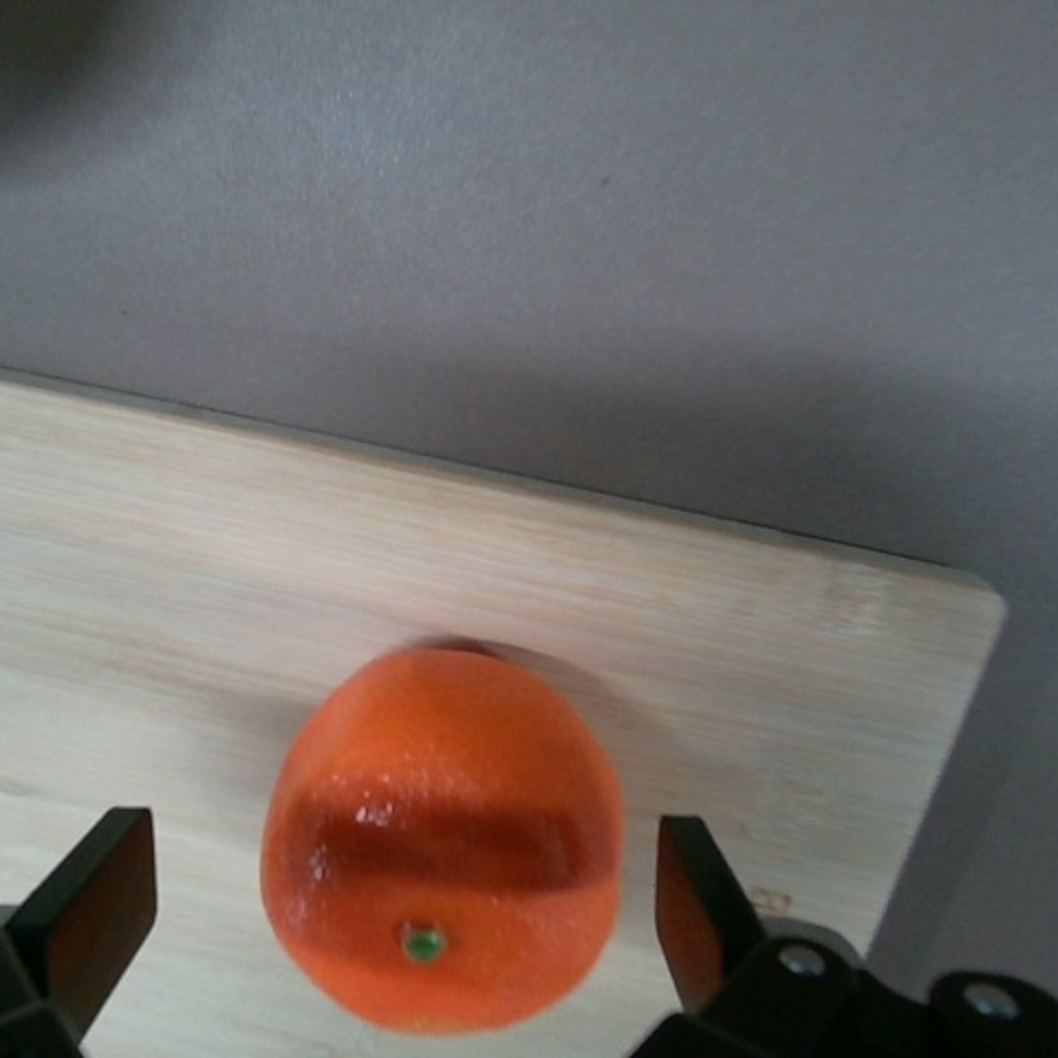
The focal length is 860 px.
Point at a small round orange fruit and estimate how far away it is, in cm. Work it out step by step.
Location: (444, 843)
Edge pixels: (264, 831), (623, 851)
Apparent size = sqrt((623 - 264)**2 + (851 - 831)**2) = 360 px
Physical size ~ 7.0 cm
Depth = focal length * physical size / apparent size = 860 * 7.0 / 360 = 16.7 cm
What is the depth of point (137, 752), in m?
0.217
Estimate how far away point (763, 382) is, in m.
0.187
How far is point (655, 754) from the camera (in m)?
0.201
